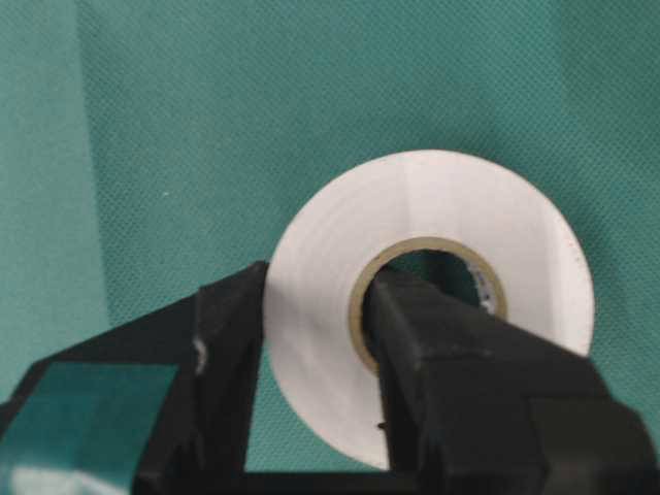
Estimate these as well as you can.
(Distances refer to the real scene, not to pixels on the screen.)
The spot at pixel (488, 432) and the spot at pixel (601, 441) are 13 mm apart.
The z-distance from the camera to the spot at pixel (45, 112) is 177 mm.
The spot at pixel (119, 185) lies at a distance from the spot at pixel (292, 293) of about 66 mm.
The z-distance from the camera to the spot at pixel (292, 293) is 140 mm.
